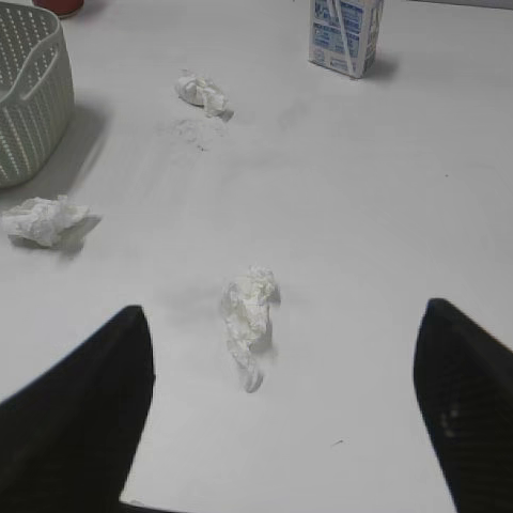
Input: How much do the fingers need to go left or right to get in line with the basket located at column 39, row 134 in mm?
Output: Should be 187 mm to the left.
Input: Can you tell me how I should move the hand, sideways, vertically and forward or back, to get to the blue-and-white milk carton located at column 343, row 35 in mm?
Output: Roughly 63 mm to the right, 40 mm up and 440 mm forward.
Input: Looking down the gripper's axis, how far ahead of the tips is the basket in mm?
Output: 313 mm ahead.
